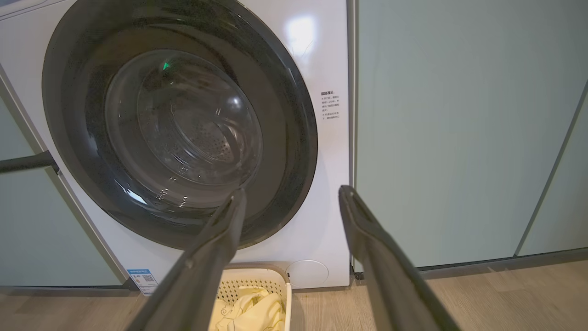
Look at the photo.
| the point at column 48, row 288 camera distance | 745 mm |
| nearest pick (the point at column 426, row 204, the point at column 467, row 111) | The point at column 467, row 111 |
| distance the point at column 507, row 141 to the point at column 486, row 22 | 219 mm |
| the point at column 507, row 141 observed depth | 397 mm |
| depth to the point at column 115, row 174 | 428 mm |
